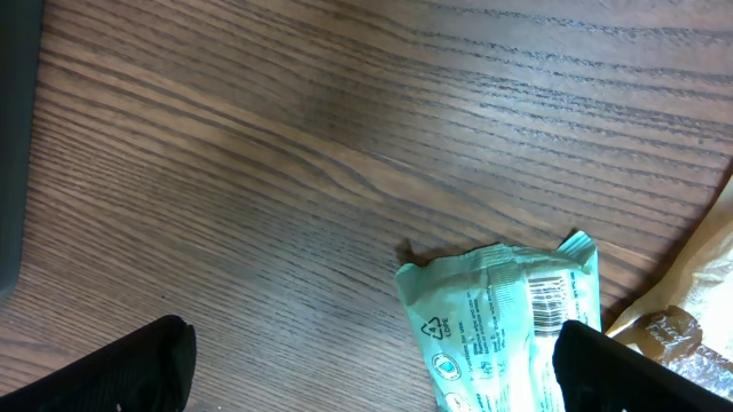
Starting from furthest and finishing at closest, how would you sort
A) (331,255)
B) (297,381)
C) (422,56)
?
1. (297,381)
2. (331,255)
3. (422,56)

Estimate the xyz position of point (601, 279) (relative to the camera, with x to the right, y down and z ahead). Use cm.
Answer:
(10.2, 3.2, 16.2)

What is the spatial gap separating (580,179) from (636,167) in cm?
2.1

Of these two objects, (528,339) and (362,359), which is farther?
(362,359)

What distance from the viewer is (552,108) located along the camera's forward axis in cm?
14.4

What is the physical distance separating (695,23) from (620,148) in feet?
0.156

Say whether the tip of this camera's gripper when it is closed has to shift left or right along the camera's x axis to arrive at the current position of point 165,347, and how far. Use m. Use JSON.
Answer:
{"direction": "left", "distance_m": 0.046}

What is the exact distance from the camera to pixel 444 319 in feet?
0.491

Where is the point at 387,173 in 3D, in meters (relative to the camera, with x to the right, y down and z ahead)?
(0.008, -0.014, 0.158)

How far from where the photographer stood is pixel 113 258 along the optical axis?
0.185m

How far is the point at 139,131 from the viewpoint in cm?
16.4

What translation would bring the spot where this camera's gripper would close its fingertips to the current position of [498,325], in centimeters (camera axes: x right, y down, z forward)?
(5.3, 1.3, 5.1)

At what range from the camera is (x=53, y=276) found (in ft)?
0.632

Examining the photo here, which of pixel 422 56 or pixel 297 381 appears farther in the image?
pixel 297 381

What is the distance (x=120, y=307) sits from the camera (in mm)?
193

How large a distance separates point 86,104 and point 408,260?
0.523ft

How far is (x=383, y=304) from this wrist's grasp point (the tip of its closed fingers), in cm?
8.3

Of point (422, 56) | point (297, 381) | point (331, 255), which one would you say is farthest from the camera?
point (297, 381)

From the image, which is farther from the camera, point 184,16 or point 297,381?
point 297,381

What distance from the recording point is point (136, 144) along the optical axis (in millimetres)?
166

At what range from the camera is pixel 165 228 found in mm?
177

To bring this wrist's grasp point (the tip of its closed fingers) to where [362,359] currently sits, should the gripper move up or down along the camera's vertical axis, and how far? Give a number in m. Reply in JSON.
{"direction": "down", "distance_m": 0.043}

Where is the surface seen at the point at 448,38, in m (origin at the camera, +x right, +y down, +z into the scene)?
(0.031, -0.064, 0.141)

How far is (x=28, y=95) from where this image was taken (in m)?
0.160

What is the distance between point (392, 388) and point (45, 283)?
0.625 feet

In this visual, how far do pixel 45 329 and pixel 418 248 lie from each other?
210mm

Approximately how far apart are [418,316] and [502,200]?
2.35 inches
